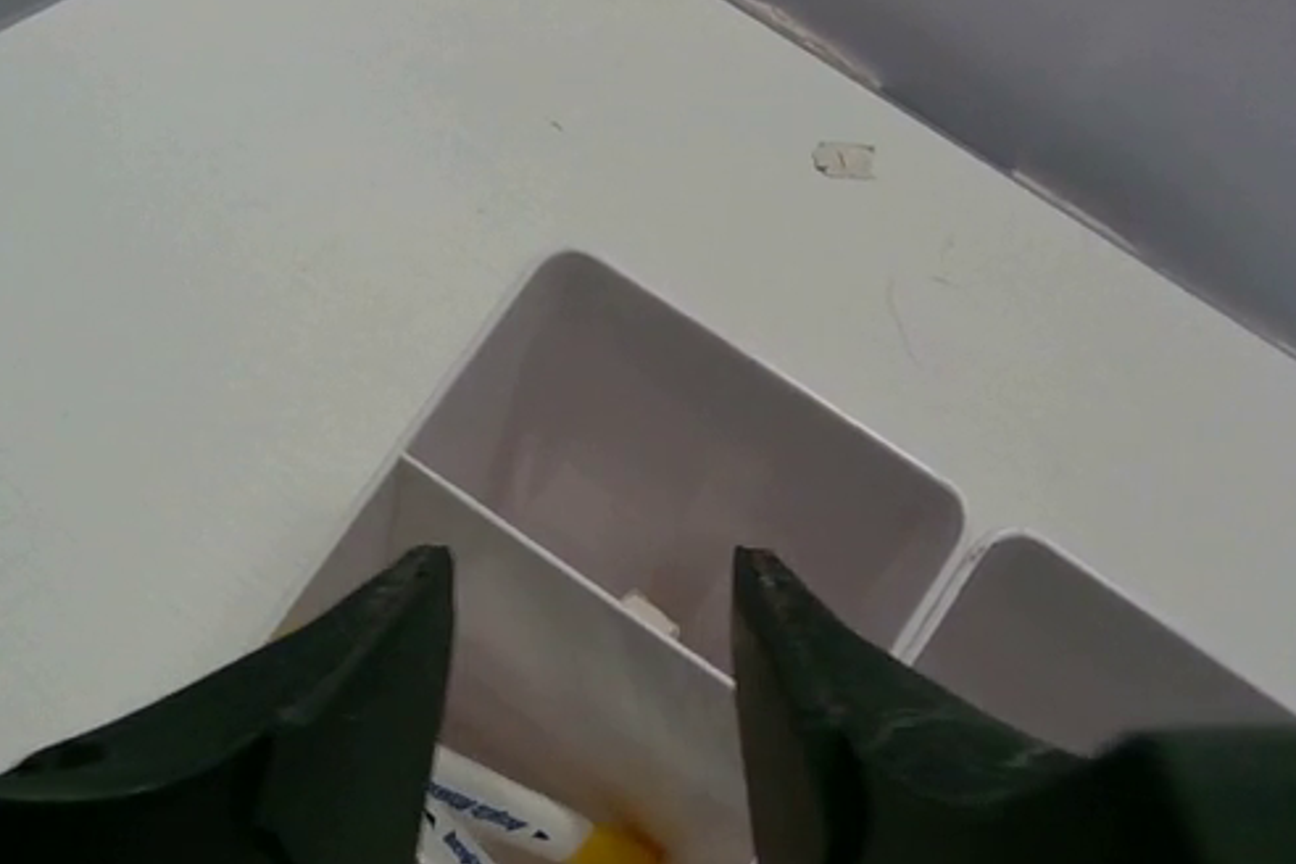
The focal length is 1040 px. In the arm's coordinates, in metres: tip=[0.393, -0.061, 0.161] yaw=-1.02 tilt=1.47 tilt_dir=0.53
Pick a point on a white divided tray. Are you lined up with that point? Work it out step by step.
White divided tray: pixel (596, 462)
Spot straight below the gripper: (455, 816)
Error right in the picture ≈ 0.015 m
Error up in the picture ≈ 0.061 m
Picture right, in the arm's axes = (cos(yaw), sin(yaw)) = (cos(-1.02), sin(-1.02)) = (0.523, -0.852)
Picture up, in the arm's axes = (-sin(yaw), cos(yaw)) = (0.852, 0.523)
Move = error right × picture right + error up × picture up = 0.015 × (0.523, -0.852) + 0.061 × (0.852, 0.523) = (0.060, 0.019) m
New position = tip + move = (0.393, -0.061) + (0.060, 0.019) = (0.453, -0.042) m
Length of the move = √(0.060² + 0.019²) = 0.063 m
Lined up (within 0.02 m)? 0.063 ≥ 0.02, so no
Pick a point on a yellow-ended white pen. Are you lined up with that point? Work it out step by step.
Yellow-ended white pen: pixel (607, 862)
Spot straight below the gripper: (455, 816)
Error right in the picture ≈ 0.036 m
Error up in the picture ≈ -0.013 m
Picture right, in the arm's axes = (cos(yaw), sin(yaw)) = (cos(-1.02), sin(-1.02)) = (0.523, -0.852)
Picture up, in the arm's axes = (-sin(yaw), cos(yaw)) = (0.852, 0.523)
Move = error right × picture right + error up × picture up = 0.036 × (0.523, -0.852) + (-0.013) × (0.852, 0.523) = (0.008, -0.037) m
New position = tip + move = (0.393, -0.061) + (0.008, -0.037) = (0.401, -0.098) m
Length of the move = √(0.008² + (-0.037)²) = 0.038 m
Lined up (within 0.02 m)? 0.038 ≥ 0.02, so no
